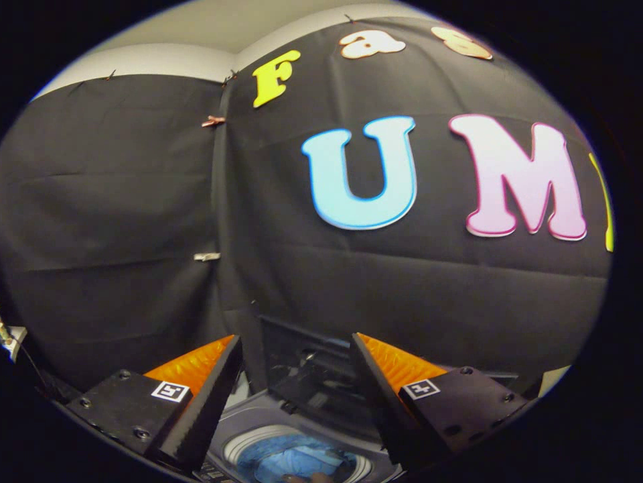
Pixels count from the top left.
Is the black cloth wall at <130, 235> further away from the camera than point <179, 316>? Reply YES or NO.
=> NO
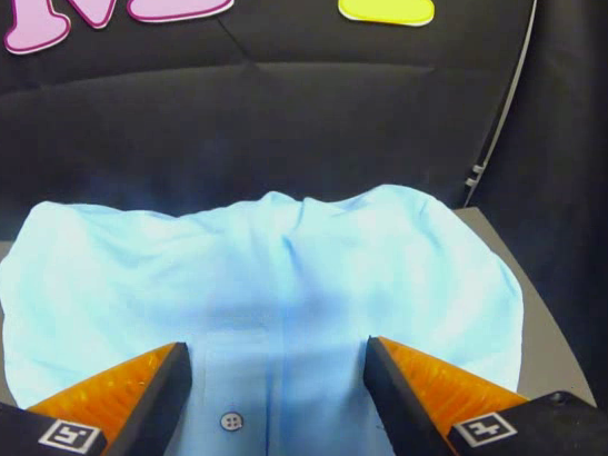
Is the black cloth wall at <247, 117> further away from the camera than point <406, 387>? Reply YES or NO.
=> YES
